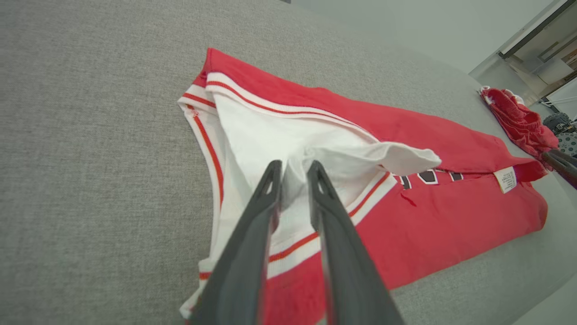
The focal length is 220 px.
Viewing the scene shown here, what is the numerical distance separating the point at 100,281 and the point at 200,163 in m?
0.079

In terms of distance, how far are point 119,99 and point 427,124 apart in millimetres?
292

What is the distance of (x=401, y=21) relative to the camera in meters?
0.725

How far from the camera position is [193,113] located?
0.159 meters

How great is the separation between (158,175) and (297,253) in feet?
0.318

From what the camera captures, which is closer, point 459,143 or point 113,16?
point 113,16

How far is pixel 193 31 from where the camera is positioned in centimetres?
20.7

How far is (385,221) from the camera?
16.7 cm

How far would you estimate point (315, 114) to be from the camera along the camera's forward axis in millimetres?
179

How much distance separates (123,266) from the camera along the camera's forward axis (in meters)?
0.109

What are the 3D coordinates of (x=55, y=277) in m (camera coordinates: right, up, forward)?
(-0.111, -0.058, 0.097)

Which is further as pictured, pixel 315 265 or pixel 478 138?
pixel 478 138

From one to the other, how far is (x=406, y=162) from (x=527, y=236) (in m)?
0.279

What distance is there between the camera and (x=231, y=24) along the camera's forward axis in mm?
235

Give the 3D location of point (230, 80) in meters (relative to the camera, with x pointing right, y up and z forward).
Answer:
(-0.041, 0.053, 0.156)

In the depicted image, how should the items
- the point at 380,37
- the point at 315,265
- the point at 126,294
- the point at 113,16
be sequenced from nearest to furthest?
the point at 126,294, the point at 315,265, the point at 113,16, the point at 380,37

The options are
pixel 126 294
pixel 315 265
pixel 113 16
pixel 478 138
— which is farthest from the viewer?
pixel 478 138

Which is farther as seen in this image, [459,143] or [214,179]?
[459,143]

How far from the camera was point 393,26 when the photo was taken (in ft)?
2.407

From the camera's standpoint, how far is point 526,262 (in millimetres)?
250

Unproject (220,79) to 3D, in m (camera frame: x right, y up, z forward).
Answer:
(-0.047, 0.053, 0.152)

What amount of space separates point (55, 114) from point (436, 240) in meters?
0.286

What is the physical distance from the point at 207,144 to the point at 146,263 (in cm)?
7.8
